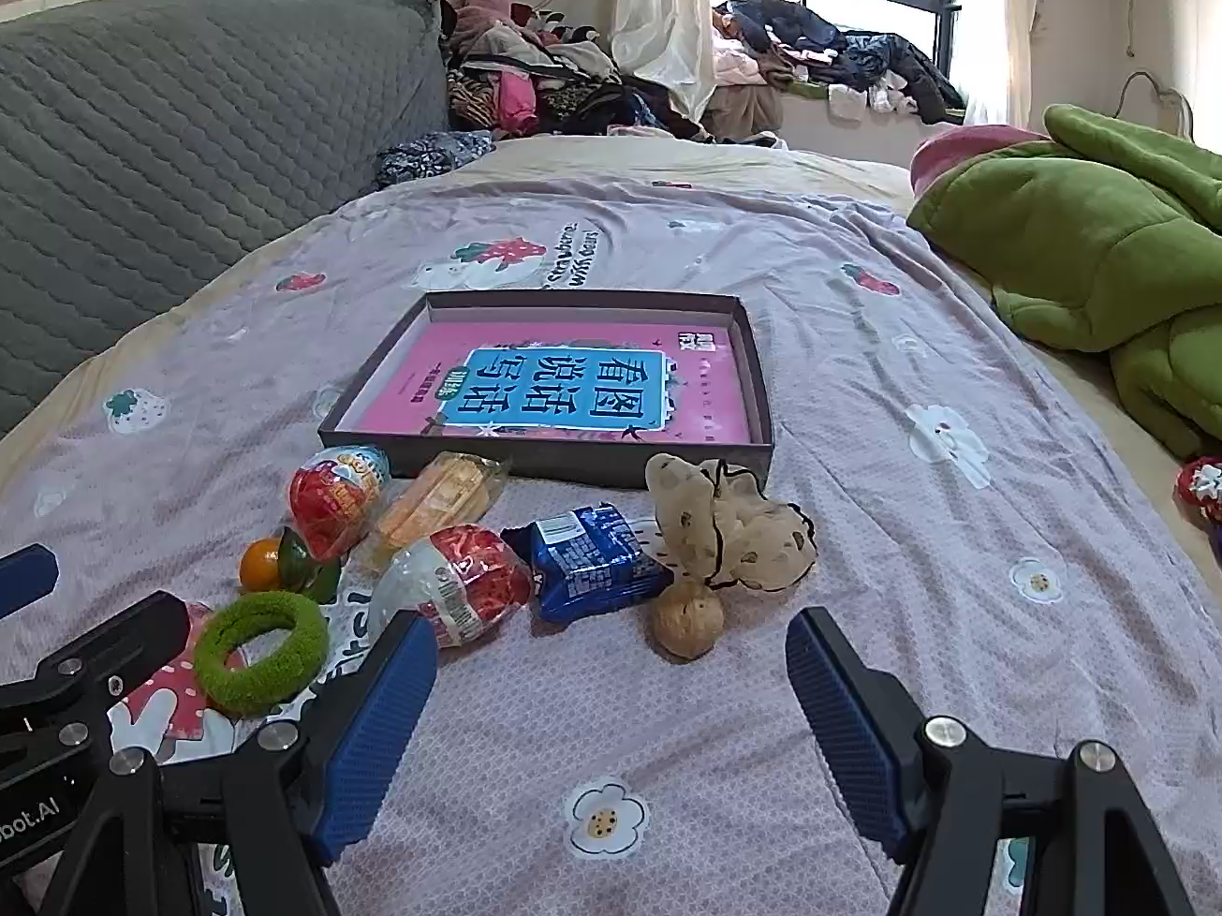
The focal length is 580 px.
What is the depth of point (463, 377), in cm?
45.6
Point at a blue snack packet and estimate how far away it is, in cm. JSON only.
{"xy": [594, 565], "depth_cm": 26.3}
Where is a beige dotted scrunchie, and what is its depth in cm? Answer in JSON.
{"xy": [729, 527], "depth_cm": 24.2}
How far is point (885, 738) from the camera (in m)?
0.072
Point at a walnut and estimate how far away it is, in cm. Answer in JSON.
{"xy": [689, 621], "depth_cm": 24.5}
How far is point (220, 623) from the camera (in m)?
0.242
